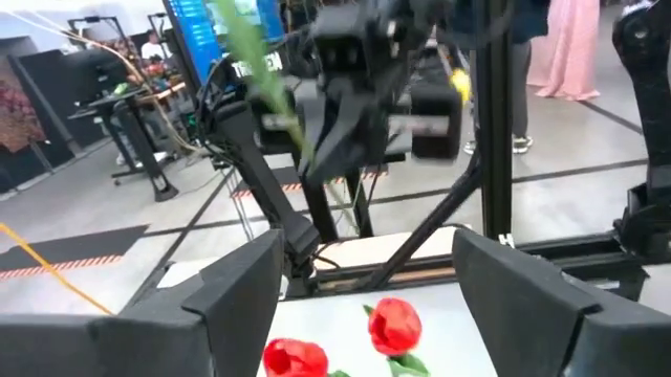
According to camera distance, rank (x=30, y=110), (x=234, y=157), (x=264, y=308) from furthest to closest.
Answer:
(x=30, y=110)
(x=234, y=157)
(x=264, y=308)

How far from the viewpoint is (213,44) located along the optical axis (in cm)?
107.8

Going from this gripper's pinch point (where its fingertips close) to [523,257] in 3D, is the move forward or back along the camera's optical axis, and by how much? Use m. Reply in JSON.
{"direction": "back", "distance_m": 0.028}

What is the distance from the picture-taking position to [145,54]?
4.143m

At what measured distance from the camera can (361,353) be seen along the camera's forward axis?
542mm

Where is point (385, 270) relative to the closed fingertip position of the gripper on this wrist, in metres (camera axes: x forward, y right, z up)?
(0.518, 0.077, -0.126)

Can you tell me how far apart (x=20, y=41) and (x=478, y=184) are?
587.2 centimetres

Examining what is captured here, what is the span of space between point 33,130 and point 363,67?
605.7 cm

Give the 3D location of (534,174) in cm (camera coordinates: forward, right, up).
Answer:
(242.5, 140.7, 12.7)

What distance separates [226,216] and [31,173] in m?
3.792

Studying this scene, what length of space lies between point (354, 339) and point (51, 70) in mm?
5608

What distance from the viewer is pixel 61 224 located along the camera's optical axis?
11.590 ft

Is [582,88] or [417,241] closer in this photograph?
[417,241]

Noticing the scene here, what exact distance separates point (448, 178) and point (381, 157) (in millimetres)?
2487

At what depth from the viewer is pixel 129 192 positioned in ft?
12.917

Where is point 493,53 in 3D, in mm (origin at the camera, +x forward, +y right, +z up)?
(431, 198, 176)

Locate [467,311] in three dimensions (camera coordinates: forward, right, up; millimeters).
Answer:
(565, 215, -200)

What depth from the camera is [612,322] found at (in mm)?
54

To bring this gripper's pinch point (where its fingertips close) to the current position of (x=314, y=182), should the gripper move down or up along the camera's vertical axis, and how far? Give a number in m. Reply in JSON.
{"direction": "up", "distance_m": 0.026}

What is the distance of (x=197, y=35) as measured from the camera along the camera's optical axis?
1.026 metres

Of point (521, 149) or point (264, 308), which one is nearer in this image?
point (264, 308)

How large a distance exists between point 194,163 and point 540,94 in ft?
13.801

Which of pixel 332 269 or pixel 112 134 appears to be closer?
pixel 332 269

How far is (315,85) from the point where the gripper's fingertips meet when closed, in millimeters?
217

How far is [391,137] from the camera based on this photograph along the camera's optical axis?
27.0 cm

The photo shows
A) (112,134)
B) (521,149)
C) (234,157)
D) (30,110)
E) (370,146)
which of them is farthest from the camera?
(30,110)

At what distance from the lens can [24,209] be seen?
4220 mm
